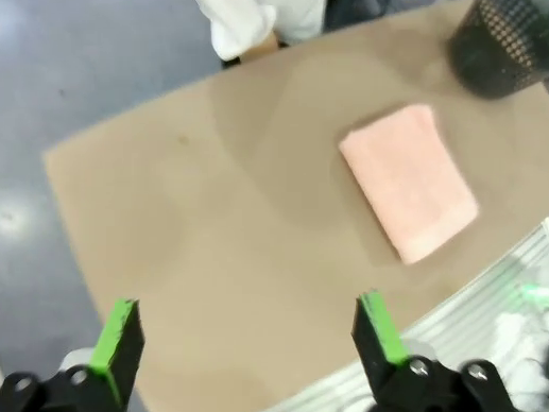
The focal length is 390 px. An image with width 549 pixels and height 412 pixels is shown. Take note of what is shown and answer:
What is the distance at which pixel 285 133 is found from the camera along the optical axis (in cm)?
70.8

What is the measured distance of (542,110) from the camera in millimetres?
828

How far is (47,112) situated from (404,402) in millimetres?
1846

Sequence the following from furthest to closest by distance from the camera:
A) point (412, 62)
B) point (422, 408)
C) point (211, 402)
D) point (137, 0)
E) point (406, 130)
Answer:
point (137, 0)
point (412, 62)
point (406, 130)
point (211, 402)
point (422, 408)

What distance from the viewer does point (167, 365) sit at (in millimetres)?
602

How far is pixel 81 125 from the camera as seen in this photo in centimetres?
152.5

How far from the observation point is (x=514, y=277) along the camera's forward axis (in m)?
0.885

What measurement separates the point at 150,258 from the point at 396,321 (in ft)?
1.510

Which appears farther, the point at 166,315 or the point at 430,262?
the point at 430,262

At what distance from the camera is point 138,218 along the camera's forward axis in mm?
640

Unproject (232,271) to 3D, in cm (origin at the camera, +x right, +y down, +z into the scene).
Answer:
(-7.2, 11.2, 64.9)

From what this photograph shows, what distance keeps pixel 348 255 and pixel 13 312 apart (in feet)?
4.787

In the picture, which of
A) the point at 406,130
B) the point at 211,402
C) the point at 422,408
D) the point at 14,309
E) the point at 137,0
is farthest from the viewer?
the point at 137,0

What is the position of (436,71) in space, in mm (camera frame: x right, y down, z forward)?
(374, -302, 790)

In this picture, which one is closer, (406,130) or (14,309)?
(406,130)

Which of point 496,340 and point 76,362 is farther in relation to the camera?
point 496,340

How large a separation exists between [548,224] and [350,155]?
0.732m

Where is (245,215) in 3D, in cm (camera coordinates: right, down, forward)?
(-5.0, 1.6, 66.9)

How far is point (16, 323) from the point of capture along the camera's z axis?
4.386 feet

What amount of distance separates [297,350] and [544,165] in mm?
741

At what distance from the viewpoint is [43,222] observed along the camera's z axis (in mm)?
1430

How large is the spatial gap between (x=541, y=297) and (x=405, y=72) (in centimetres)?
69.9

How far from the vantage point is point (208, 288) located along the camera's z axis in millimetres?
637
